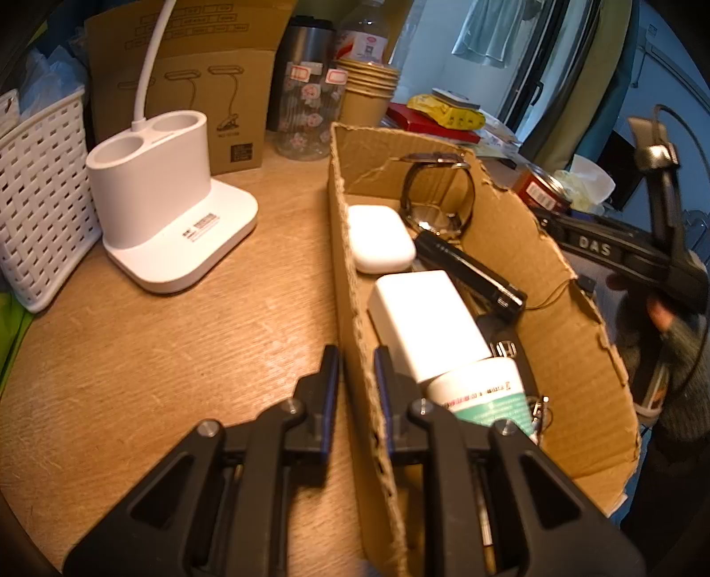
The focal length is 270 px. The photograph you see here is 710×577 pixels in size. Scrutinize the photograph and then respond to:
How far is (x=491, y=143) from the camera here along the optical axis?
0.47 meters

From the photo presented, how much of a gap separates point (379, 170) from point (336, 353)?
166mm

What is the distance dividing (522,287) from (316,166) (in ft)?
0.73

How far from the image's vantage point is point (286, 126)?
9.27 inches

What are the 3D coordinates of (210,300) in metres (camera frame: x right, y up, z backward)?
(-0.081, -0.009, -0.139)

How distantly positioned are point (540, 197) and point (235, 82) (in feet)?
0.88

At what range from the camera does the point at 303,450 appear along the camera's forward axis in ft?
0.21

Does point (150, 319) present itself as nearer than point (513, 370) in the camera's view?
No

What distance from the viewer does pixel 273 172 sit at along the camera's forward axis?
23.9cm

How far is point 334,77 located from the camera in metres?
0.20

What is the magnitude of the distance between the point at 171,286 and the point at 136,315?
0.095 feet

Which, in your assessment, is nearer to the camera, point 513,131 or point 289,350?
point 289,350

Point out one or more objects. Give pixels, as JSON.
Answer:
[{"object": "torn brown cardboard box", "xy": [350, 284]}]

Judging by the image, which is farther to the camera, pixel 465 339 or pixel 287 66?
pixel 287 66

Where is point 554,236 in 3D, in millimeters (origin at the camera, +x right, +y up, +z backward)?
(148, 36, -157)

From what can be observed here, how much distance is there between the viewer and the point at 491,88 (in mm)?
1526

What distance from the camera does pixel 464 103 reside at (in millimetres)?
350

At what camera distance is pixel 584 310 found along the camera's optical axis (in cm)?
10.6
